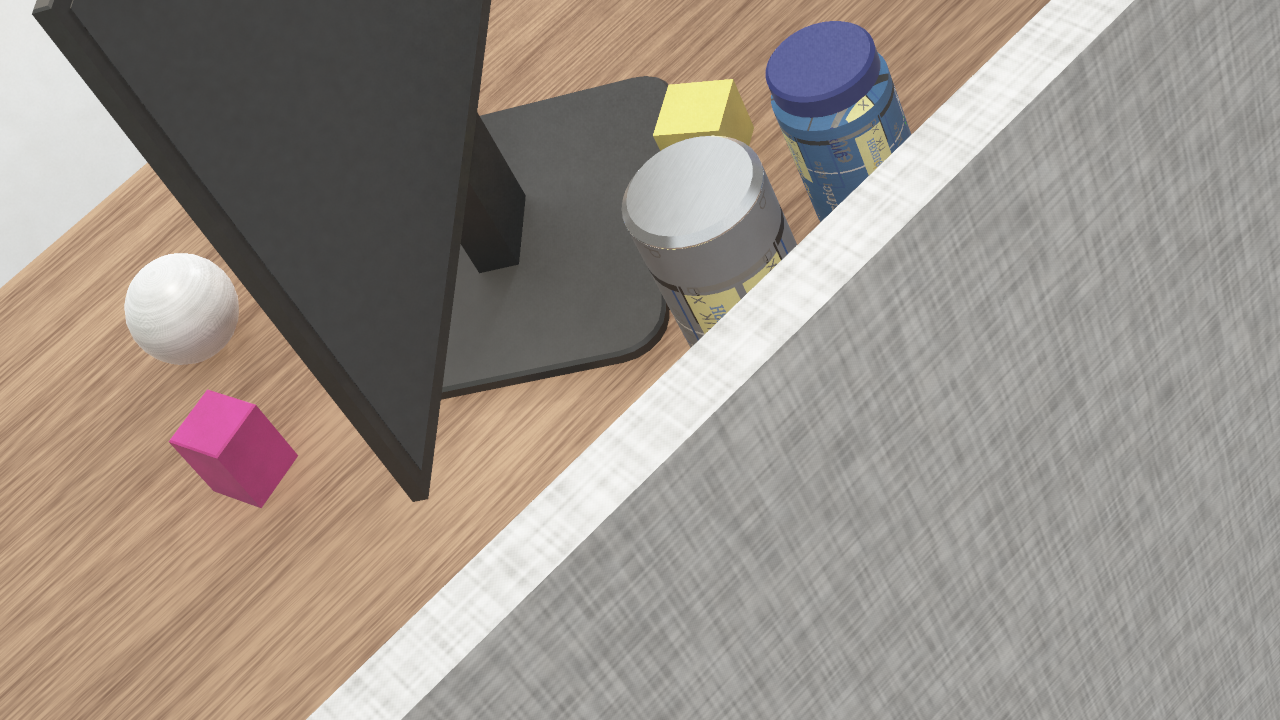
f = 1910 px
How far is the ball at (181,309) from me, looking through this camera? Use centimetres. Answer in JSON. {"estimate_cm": 111.1}
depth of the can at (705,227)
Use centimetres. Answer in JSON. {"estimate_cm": 92.1}
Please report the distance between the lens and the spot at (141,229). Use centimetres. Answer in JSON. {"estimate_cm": 126.3}
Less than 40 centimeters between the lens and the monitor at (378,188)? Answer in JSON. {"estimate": false}
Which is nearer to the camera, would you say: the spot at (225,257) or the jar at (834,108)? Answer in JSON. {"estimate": "spot at (225,257)"}
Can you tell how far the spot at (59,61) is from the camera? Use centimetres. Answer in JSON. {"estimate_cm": 145.5}
